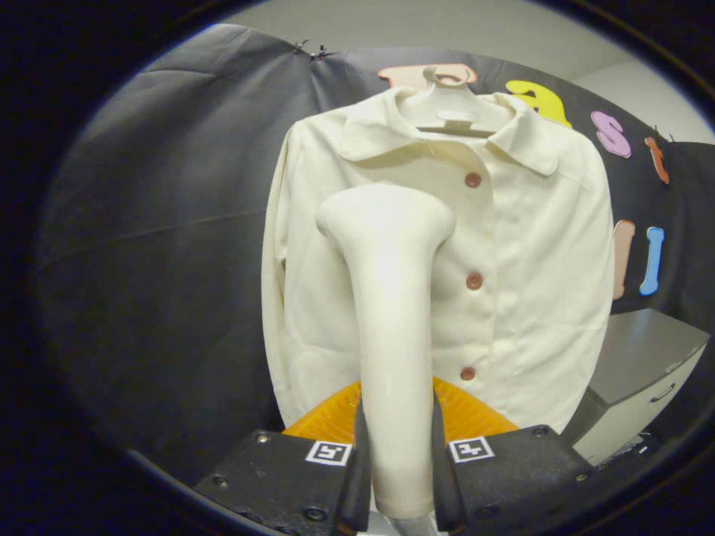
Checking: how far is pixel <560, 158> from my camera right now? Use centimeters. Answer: The camera is 16.5 cm from pixel <560, 158>.
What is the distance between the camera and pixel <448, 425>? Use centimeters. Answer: Maybe 7.3 cm.
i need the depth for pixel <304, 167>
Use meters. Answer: 0.234 m or so.
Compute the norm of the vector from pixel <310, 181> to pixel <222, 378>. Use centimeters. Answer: Roughly 37.1 cm.
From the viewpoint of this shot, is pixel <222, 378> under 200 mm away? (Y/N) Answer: N
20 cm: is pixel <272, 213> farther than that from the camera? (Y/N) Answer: Y
